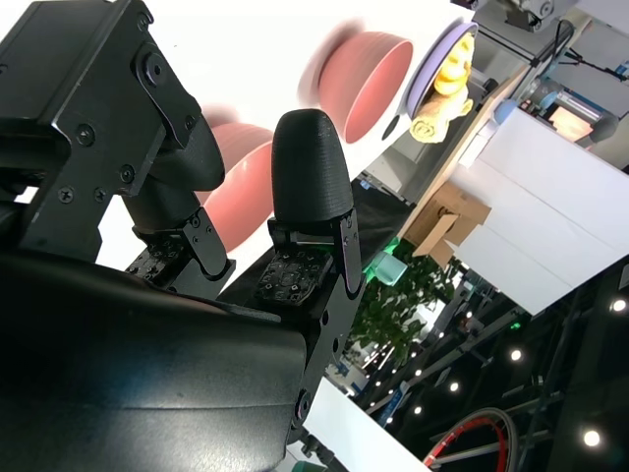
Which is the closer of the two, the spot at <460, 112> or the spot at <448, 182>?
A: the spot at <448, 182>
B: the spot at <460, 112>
B
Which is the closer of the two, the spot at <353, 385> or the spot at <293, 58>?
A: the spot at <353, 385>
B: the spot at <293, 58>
B
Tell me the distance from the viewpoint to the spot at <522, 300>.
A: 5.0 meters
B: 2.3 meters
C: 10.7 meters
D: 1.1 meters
B
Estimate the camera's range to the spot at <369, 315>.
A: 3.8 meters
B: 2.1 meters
A
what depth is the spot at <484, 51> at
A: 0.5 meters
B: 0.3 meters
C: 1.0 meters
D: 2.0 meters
D
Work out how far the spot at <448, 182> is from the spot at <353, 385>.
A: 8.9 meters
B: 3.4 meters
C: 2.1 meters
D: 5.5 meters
B
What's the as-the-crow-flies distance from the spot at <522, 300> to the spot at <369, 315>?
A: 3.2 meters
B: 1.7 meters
B
